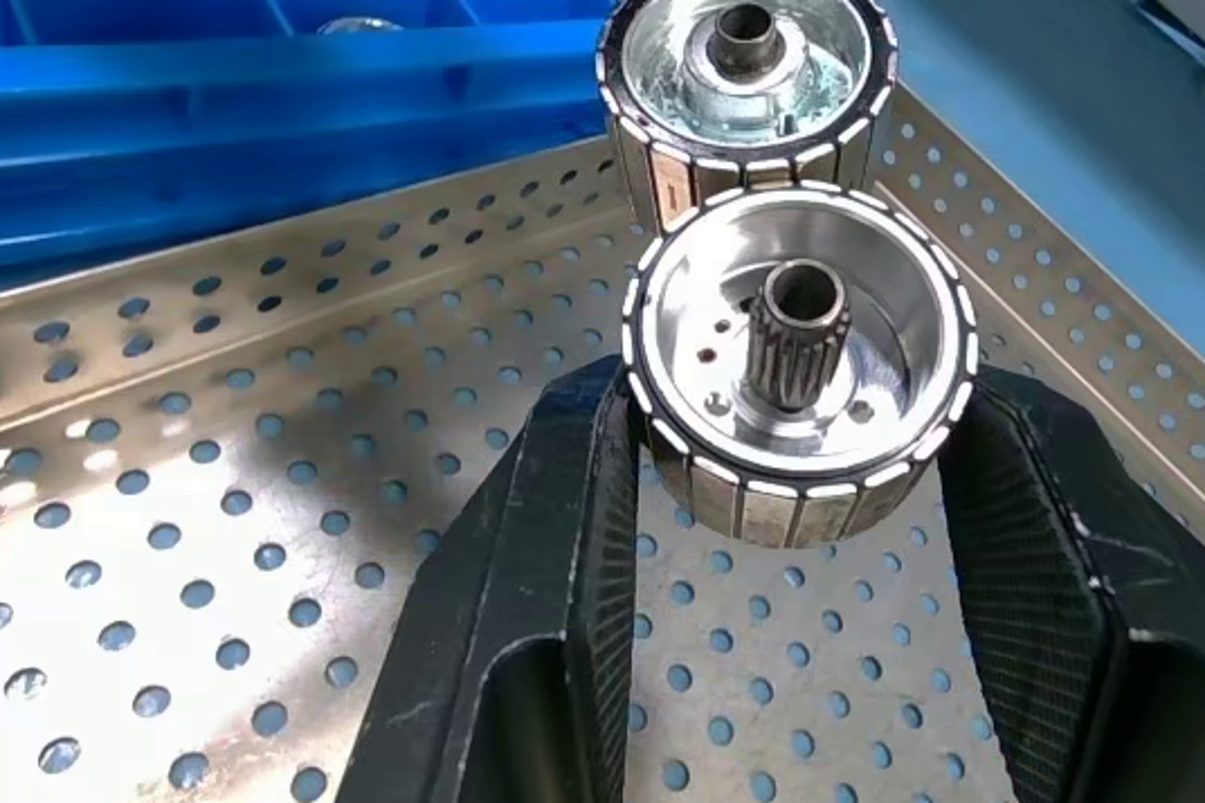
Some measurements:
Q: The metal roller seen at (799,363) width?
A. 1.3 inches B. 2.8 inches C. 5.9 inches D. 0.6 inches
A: A
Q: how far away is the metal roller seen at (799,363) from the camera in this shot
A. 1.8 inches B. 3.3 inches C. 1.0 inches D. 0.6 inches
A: B
